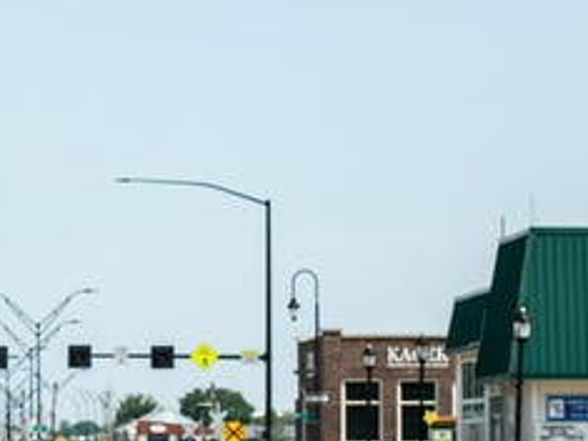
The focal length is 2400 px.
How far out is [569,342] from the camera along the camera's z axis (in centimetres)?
7035

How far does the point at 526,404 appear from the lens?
2812 inches

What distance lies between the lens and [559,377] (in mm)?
69894

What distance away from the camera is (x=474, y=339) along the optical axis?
263 ft

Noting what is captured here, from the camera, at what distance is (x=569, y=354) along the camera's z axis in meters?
70.1
